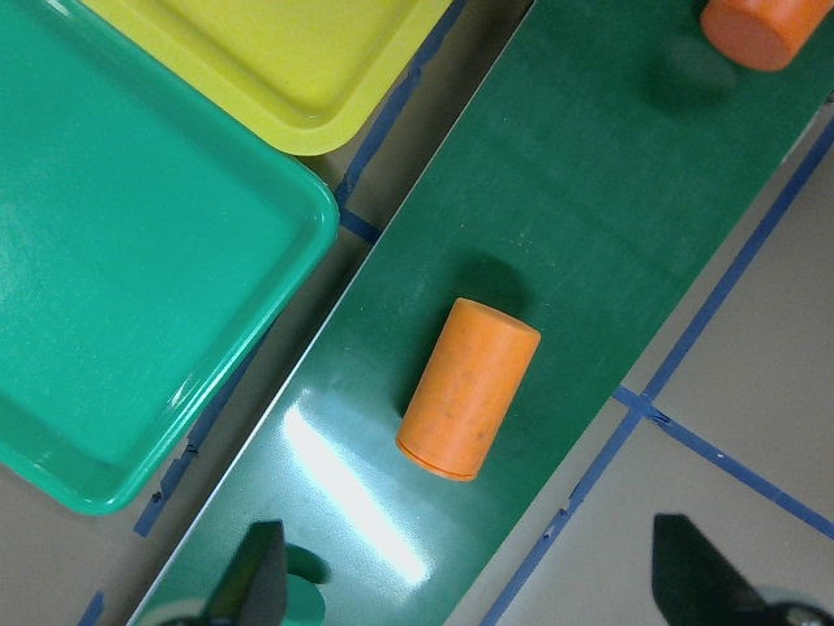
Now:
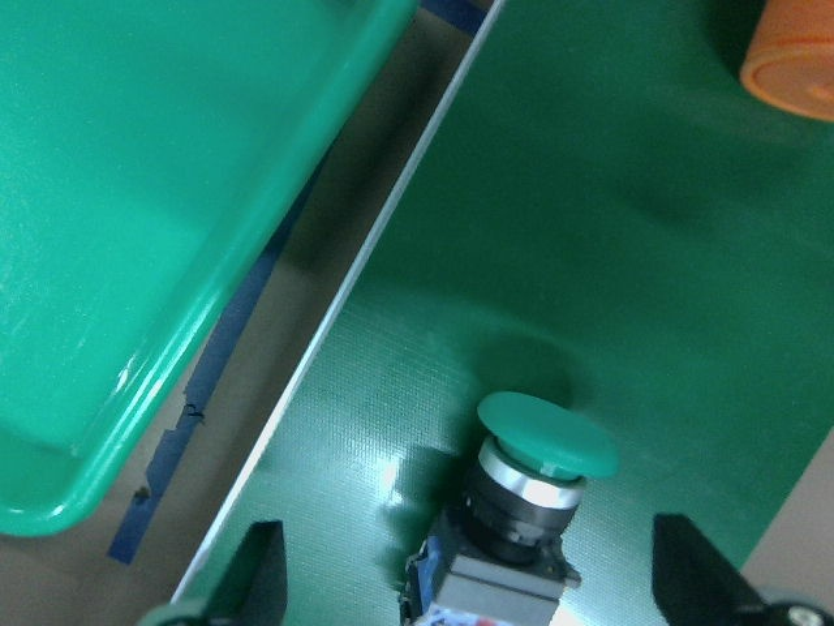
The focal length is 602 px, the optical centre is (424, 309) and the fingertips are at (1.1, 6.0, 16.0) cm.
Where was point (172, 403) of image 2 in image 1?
[181, 443]
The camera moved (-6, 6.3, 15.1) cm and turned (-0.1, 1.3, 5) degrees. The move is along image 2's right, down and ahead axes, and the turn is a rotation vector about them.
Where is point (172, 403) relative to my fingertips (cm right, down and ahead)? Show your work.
In image 1: (181, 443)
Lens distortion: small
With the camera's turn undone = (181, 443) rotated by (0.1, -1.3, -5) degrees = (178, 465)
Shift in y = 465 - 403 = 62 px
Pixels from centre = 465 - 309 = 156 px
Depth = (focal length × move down - pixels from centre × move ahead) / shift = (602 × 6.3 - 156 × 15.1) / 62 = (3792.6 - 2355.6) / 62 = 1437 / 62 = 23.2 cm
Right of the camera = (x - centre x) × depth / focal length = (172 - 424) × 23.2 / 602 = -9.7 cm
Down from the camera = (y - centre y) × depth / focal length = (403 - 309) × 23.2 / 602 = 3.6 cm
Offset = (right, down, depth) - fingertips = (-9.7, 3.6, 23.2) - (1.1, 6.0, 16.0) = (-10.8, -2.4, 7.2) cm
Between the fingers? no
